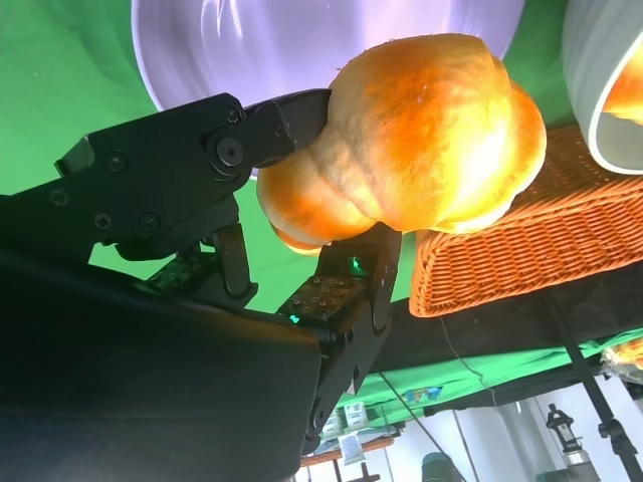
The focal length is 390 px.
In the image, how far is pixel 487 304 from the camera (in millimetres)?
887

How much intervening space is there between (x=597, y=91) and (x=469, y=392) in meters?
1.020

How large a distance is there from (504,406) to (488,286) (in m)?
1.382

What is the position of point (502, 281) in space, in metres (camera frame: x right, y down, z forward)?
(0.190, 0.044, 0.416)

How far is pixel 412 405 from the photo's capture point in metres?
1.033

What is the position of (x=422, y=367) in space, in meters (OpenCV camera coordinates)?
(0.215, 0.280, 0.860)

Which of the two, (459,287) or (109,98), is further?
(459,287)

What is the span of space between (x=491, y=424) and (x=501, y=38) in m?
1.792

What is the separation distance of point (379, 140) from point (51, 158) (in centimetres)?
23.2

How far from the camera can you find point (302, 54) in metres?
0.213

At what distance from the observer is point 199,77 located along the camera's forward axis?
215mm

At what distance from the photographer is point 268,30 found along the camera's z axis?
0.198m

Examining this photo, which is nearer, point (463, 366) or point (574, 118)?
point (574, 118)

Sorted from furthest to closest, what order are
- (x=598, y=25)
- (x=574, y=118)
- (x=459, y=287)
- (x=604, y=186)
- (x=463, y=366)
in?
1. (x=463, y=366)
2. (x=459, y=287)
3. (x=574, y=118)
4. (x=604, y=186)
5. (x=598, y=25)

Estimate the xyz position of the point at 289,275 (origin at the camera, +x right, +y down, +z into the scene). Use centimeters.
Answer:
(-3.9, 4.0, 44.3)

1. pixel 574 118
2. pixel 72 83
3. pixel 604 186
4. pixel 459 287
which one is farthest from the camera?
pixel 459 287

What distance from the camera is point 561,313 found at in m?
0.838

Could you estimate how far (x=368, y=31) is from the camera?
212mm

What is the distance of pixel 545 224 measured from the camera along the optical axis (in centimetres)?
42.1

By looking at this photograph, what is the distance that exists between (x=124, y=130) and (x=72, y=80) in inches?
7.00

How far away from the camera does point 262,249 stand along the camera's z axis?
38.0 cm

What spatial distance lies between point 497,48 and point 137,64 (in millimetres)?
199
